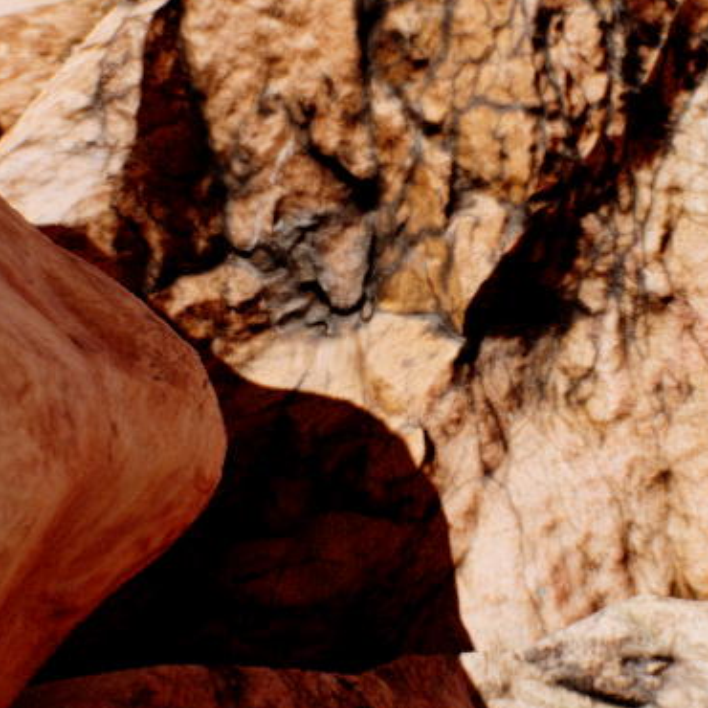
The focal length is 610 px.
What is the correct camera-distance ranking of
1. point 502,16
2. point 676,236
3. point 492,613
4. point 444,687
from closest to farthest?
point 444,687
point 492,613
point 502,16
point 676,236

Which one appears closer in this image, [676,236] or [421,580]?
[421,580]

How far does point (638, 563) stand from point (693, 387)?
4.46 m

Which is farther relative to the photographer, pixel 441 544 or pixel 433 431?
pixel 433 431

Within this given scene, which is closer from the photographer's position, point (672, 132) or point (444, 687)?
point (444, 687)

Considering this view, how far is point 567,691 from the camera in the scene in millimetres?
10947

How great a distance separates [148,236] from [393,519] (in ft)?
30.4

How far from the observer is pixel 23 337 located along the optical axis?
3.96 metres

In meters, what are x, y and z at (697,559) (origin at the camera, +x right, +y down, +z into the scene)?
(7.92, 4.71, 13.64)

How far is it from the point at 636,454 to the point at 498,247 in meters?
5.95

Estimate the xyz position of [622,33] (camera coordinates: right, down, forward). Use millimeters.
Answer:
(6723, -8012, 14078)

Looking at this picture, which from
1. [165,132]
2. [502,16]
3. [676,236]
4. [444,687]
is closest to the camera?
[444,687]

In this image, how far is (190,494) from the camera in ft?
26.2

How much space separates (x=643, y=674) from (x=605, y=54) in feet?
44.1

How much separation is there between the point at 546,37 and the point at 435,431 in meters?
9.56

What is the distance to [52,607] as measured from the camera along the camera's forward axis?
251 inches

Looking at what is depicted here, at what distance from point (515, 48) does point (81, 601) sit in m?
13.4

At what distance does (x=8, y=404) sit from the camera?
3371 millimetres

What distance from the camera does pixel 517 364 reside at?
15.6 metres

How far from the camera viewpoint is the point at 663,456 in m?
14.1

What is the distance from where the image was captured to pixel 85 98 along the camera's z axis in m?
15.8

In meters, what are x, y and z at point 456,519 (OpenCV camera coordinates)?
(2.22, 3.45, 13.03)

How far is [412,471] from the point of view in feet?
44.1
